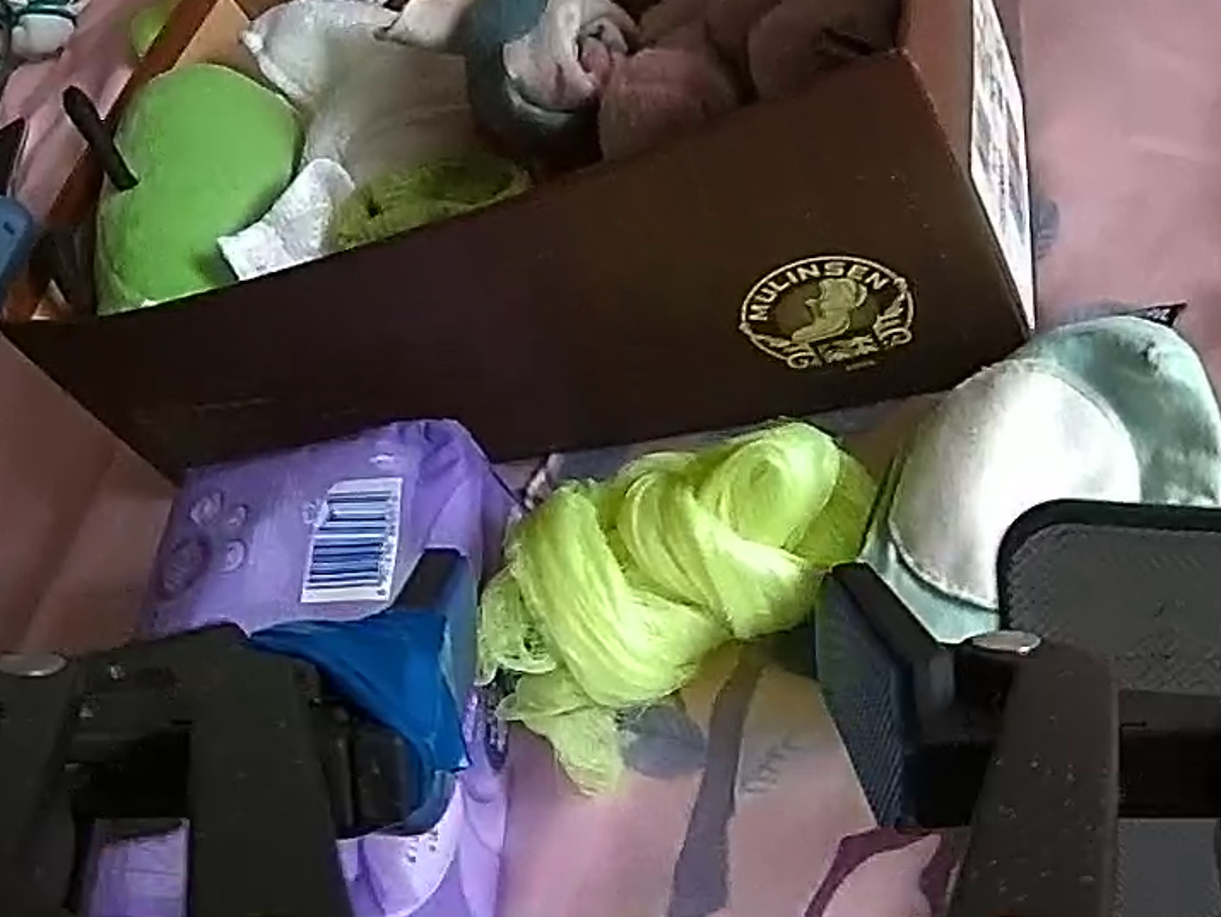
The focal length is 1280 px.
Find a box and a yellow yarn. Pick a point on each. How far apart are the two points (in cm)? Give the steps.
Box: at (825, 248), depth ≈ 29.6 cm
Yellow yarn: at (625, 580), depth ≈ 28.5 cm
Gap across the image ≈ 8.8 cm
Depth gap = 29.6 - 28.5 = 1.1 cm
Total distance = √(gap across the image² + depth gap²) = √(8.8² + 1.1²) = 8.9 cm
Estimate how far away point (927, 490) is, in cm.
27.9
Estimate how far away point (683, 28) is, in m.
0.397
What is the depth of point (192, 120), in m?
0.417
